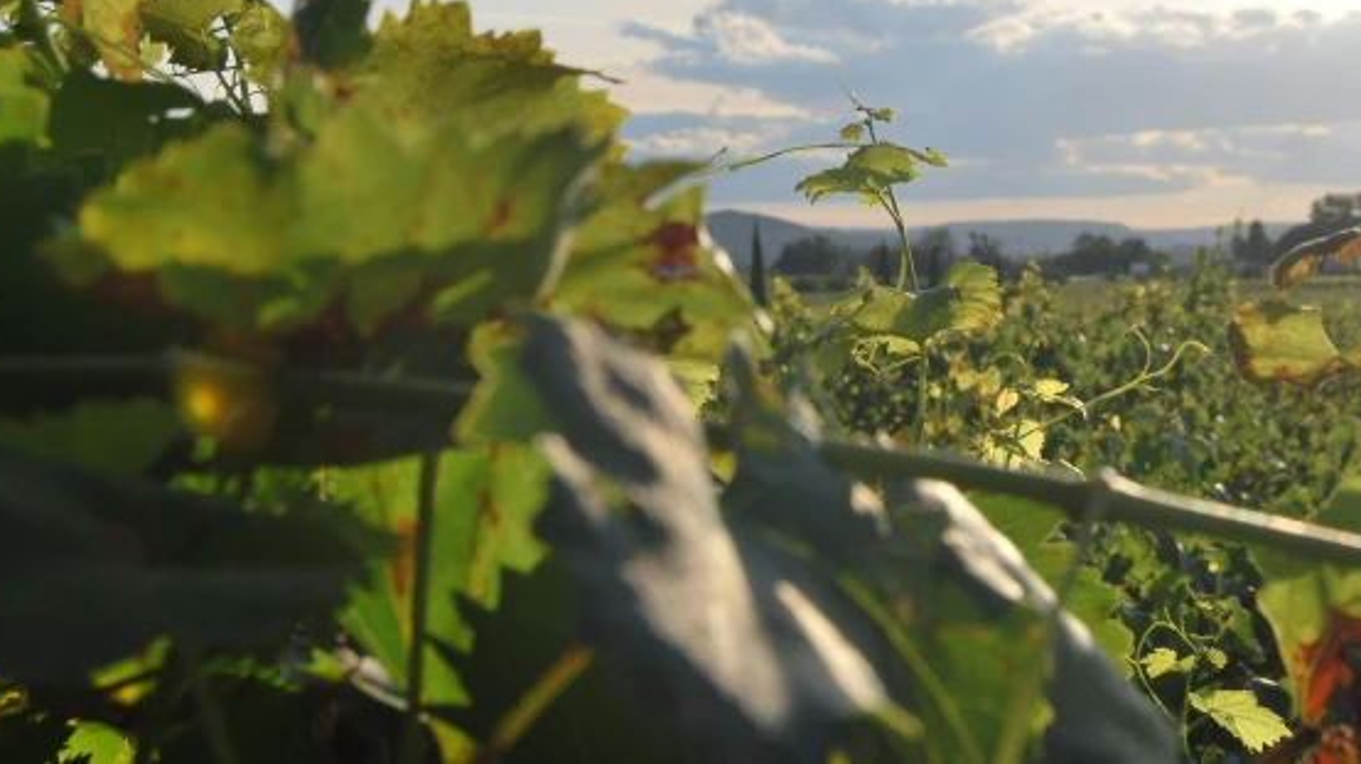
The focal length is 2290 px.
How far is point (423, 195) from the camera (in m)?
0.543
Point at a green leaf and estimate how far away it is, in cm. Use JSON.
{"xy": [345, 224], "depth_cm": 54.2}
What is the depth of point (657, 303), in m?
0.596
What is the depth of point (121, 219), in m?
0.538
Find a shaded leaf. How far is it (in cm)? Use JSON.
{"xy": [458, 551], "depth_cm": 60.5}
